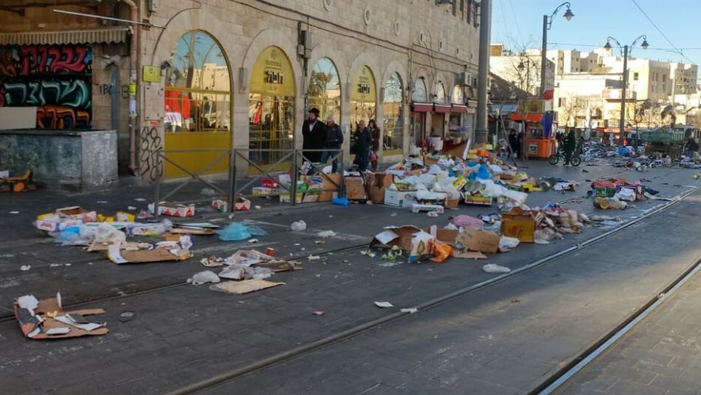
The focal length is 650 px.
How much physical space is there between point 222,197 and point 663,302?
867 centimetres

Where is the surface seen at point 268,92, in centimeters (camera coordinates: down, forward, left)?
(-314, 1917, 247)

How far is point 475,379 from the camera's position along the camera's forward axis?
443cm

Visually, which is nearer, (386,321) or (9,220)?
(386,321)

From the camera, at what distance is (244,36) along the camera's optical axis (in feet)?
57.3

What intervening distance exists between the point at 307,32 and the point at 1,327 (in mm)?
16847

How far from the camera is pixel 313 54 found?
843 inches

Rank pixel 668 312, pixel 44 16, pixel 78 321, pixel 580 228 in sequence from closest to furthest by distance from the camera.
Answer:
pixel 78 321, pixel 668 312, pixel 580 228, pixel 44 16

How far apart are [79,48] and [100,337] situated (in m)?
10.9

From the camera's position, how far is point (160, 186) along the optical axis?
11444 mm

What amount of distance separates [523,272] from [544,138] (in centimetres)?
2684

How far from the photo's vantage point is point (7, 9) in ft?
47.4

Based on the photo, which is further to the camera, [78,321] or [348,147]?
[348,147]

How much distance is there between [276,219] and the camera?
11.3 meters

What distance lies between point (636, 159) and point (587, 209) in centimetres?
2554

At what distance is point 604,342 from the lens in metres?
5.35

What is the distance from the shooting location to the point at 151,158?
561 inches

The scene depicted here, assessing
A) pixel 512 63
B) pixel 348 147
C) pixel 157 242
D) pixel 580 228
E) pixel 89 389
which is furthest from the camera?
pixel 512 63

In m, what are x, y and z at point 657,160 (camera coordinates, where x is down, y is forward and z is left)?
(-2.16, 38.25, -17.80)

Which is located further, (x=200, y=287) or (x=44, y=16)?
(x=44, y=16)

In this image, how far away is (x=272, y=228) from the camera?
1040 cm

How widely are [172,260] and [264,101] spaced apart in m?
11.9

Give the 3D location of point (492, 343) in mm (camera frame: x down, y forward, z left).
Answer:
(1148, 5219, -1119)
